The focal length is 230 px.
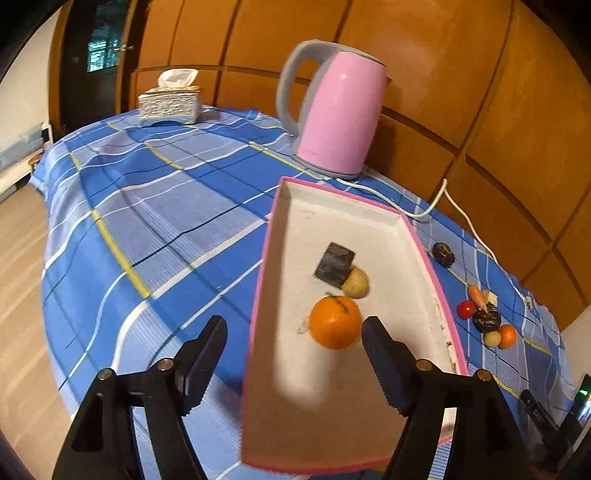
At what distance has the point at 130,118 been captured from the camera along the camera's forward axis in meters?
0.461

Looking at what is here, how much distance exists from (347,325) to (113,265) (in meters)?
0.210

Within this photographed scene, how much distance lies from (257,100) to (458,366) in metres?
0.772

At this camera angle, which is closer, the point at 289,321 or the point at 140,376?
the point at 140,376

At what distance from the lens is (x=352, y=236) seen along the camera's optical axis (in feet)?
0.918

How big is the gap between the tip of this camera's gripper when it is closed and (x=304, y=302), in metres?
0.064

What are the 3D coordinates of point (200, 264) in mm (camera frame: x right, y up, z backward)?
(-85, -6, -192)

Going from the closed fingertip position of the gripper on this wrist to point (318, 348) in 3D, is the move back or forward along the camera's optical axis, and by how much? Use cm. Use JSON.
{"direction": "forward", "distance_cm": 3.5}

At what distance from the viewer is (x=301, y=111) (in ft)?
1.119

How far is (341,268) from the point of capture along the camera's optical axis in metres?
0.193

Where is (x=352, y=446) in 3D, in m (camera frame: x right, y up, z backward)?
(0.041, -0.133, -0.115)

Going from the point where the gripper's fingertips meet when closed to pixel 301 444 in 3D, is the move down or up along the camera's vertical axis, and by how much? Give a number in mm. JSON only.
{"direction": "down", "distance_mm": 88}

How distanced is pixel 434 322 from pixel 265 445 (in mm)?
200

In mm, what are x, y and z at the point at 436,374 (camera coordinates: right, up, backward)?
(51, -42, -62)

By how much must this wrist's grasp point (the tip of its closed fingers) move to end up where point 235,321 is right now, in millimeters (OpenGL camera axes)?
(-45, -14, -35)

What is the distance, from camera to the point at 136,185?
24.7 centimetres

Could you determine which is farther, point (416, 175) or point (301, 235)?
point (416, 175)

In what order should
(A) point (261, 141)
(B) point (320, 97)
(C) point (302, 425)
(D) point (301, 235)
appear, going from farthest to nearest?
(A) point (261, 141)
(B) point (320, 97)
(D) point (301, 235)
(C) point (302, 425)

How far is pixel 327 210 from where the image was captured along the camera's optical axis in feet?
0.996

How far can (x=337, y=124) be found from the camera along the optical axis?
0.324 meters

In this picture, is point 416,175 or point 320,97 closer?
point 320,97

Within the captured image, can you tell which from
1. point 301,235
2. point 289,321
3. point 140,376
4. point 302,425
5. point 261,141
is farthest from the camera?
point 261,141

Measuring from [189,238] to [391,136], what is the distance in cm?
49.3

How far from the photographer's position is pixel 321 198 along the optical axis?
299mm

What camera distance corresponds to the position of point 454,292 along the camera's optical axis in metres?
0.278

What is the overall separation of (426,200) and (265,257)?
490 millimetres

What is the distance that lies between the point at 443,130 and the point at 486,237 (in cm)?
29.2
